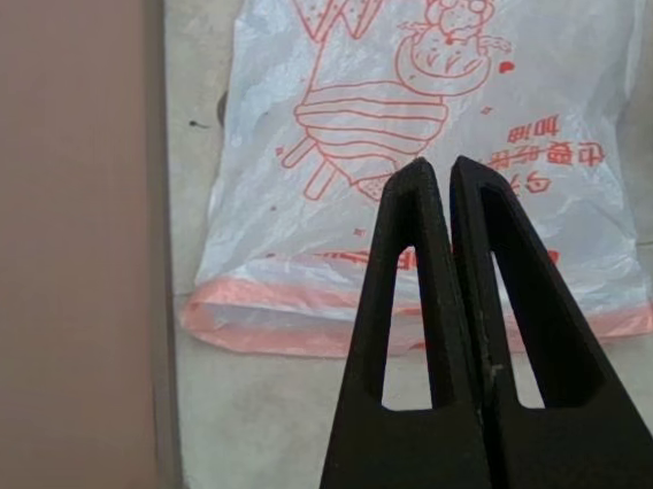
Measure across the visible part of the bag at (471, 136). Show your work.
True size ~ 35.5 cm
Edge pixels: (225, 122), (614, 145)
Size in pixels = sqrt((614 - 225)**2 + (145 - 122)**2) = 390 px
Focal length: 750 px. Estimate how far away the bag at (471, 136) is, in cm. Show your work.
Depth = focal length * true size / size in pixels = 750 * 35.5 / 390 = 68.3 cm
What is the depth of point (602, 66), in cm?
66.7
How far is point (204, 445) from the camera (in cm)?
64.4
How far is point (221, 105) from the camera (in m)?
0.729
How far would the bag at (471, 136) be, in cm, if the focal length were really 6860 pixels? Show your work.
Depth = focal length * true size / size in pixels = 6860 * 35.5 / 390 = 624.4 cm
